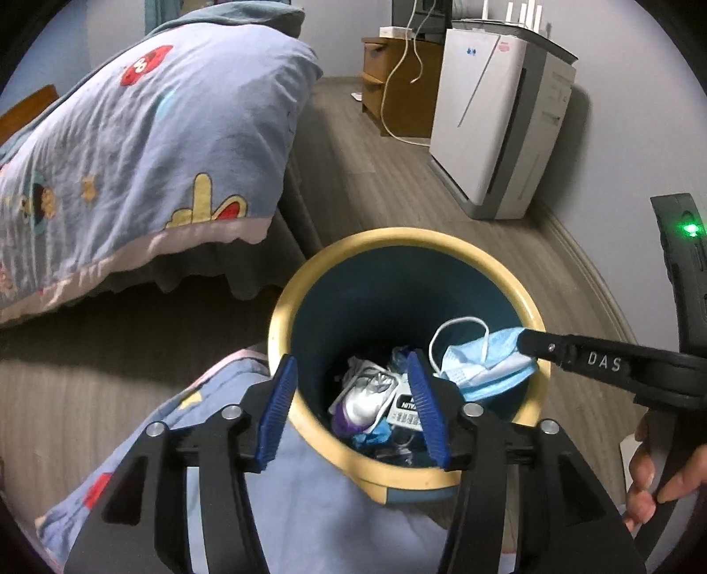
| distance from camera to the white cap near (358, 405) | 0.34 m. |
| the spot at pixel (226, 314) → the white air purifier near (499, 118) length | 0.79 m. |
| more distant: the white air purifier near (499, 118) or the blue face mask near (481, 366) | The white air purifier. |
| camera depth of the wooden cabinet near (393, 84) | 0.89 m. |
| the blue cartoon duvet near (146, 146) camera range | 0.17 m. |
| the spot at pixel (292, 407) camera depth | 0.18 m. |
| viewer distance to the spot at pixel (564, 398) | 0.42 m. |
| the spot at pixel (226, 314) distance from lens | 0.53 m. |
